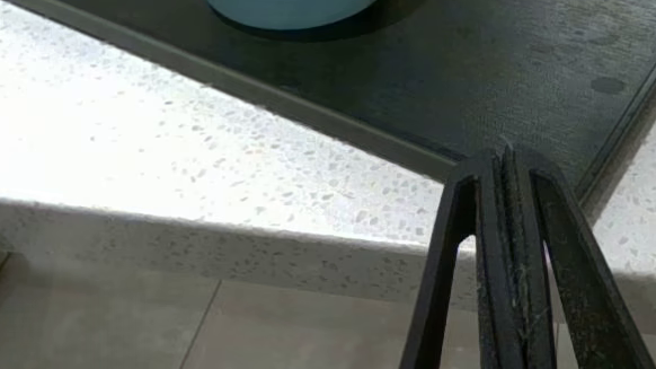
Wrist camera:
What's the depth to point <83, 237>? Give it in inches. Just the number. 12.5
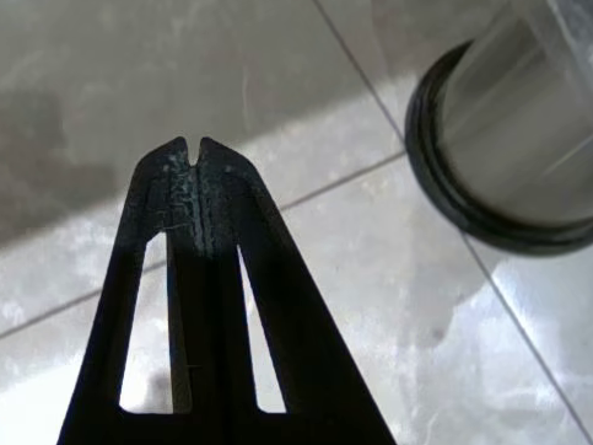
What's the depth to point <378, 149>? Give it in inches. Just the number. 32.5
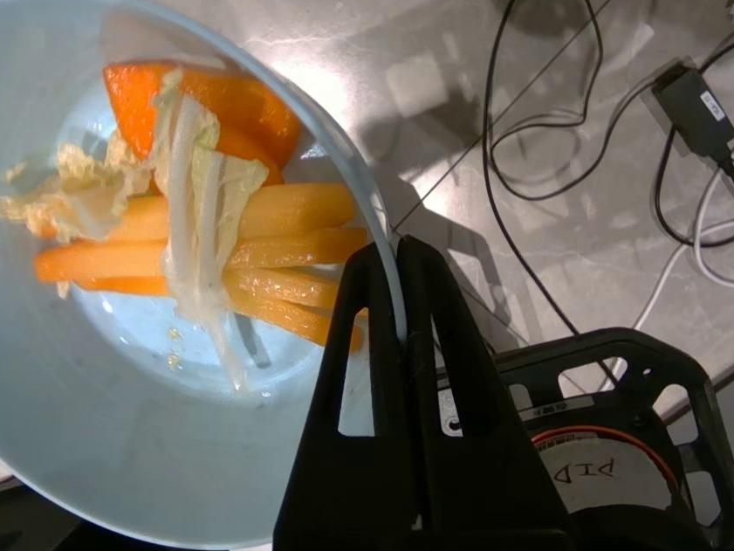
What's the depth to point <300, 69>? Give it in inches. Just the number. 30.0
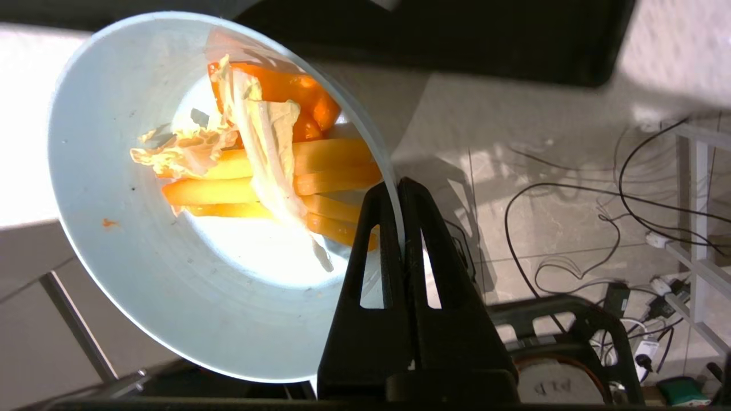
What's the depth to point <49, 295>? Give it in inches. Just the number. 31.8
